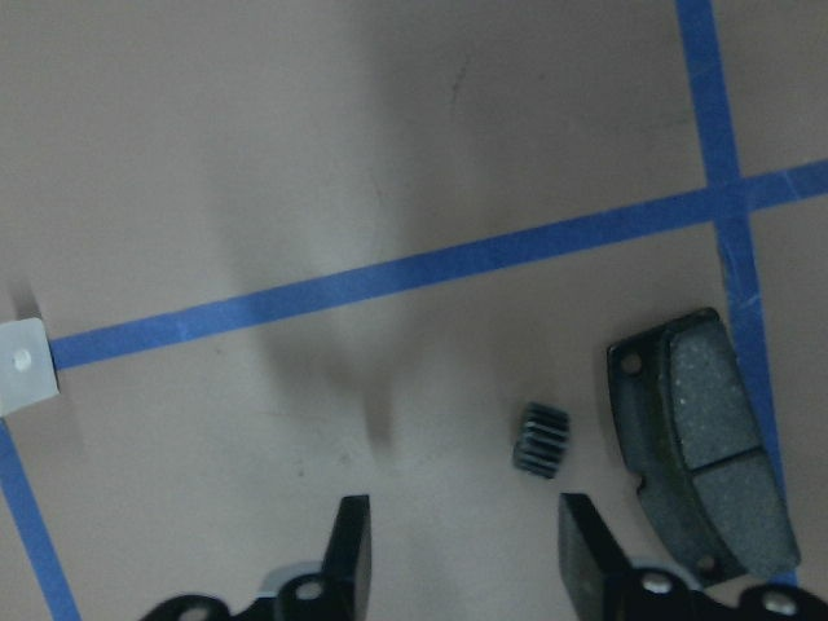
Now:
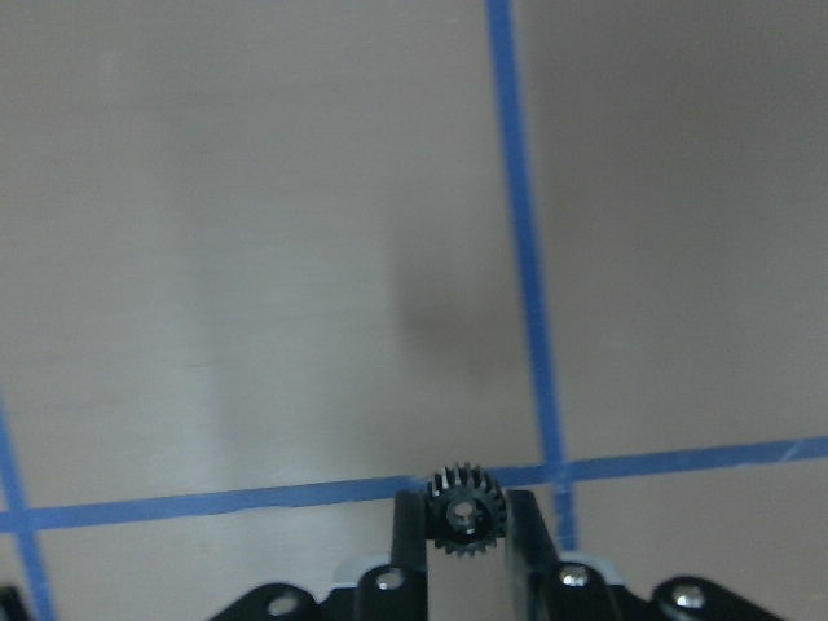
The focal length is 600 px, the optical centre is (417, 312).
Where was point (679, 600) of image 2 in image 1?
on the gripper
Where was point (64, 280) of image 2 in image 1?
out of view
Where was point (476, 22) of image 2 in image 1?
out of view
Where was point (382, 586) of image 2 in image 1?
on the gripper
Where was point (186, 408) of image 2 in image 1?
out of view
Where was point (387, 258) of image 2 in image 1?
out of view
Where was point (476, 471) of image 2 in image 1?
moved
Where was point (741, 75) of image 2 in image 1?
out of view
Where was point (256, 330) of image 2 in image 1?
out of view
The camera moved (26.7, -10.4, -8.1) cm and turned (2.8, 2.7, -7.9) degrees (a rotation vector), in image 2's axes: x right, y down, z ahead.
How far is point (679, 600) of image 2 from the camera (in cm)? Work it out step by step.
Same point in image 1: it moves with the camera, so can't triangulate
Depth by eye ≈ 10.3 cm
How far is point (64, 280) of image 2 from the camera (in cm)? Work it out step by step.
Same point in image 1: out of view, so can't triangulate
Depth by eye ≈ 25.0 cm
